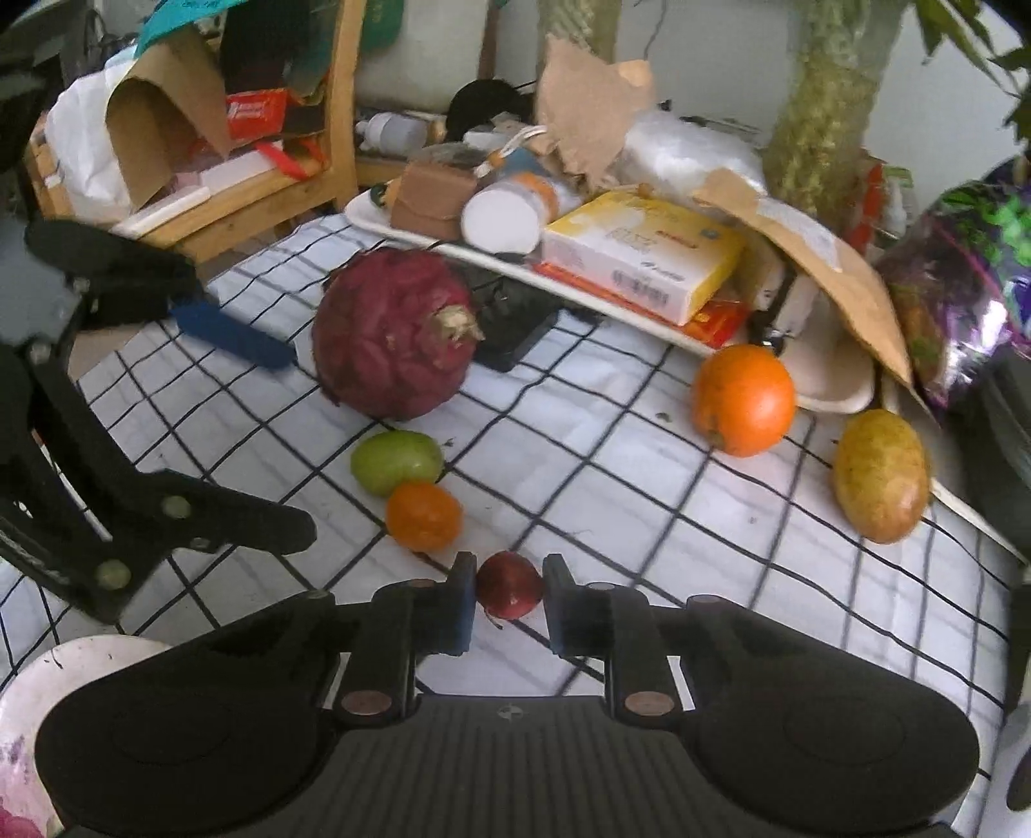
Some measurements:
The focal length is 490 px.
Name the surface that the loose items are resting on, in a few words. A white cloth with black grid lines
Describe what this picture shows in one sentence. A black gripper holds a small round red fruit over a white surface with a black grid pattern, where several other fruits lie near a cluttered tray and another robot arm reaches in from the left.
What's the range from the camera to the yellow mango at (883, 477)? Reply in plain English. Roughly 0.165 m from the viewpoint.
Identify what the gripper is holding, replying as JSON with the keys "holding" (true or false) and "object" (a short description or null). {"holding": true, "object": "small round dark red fruit"}
